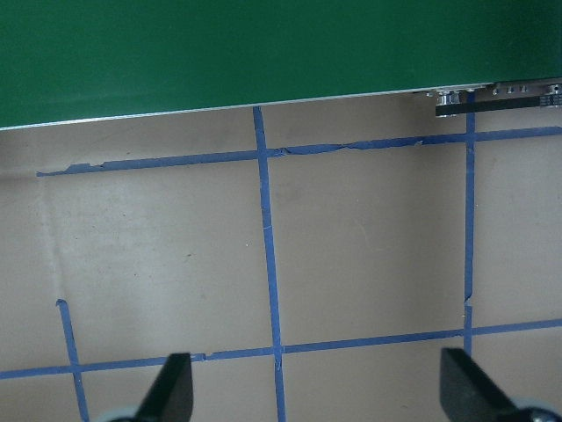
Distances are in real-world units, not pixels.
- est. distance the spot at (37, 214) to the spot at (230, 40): 294 mm.
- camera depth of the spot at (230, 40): 365 mm.
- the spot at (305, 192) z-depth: 469 mm.
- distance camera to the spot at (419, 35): 371 mm.
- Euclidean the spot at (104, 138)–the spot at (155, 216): 101 mm.
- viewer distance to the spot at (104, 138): 448 mm.
